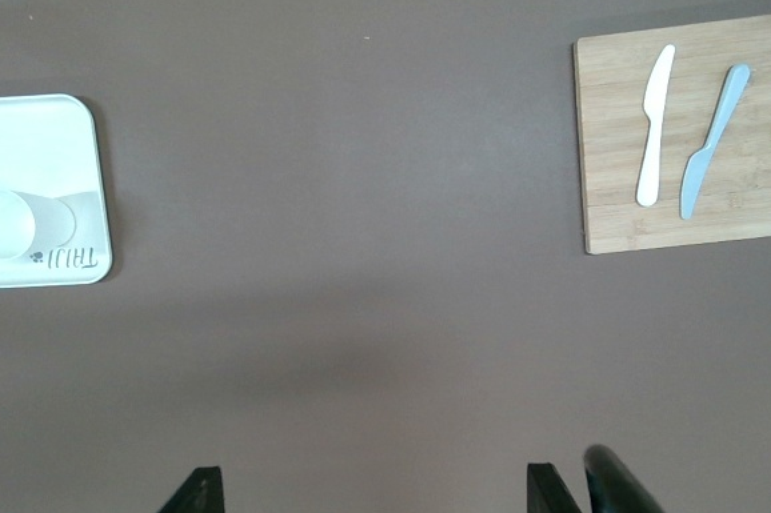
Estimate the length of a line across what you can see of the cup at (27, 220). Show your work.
Actual size: about 6.2 cm
Edge pixels: (27, 193), (27, 252)
Size in the image = 252 - 193 = 59 px
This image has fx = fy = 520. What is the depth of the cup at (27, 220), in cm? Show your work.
Distance = focal length * actual size / size in the image = 520 * 6.2 / 59 = 54.6 cm
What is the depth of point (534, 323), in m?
0.621
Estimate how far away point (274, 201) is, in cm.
60.8
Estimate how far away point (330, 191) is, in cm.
60.4
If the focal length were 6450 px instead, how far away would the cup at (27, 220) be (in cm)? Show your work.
Distance = focal length * actual size / size in the image = 6450 * 6.2 / 59 = 677.8 cm
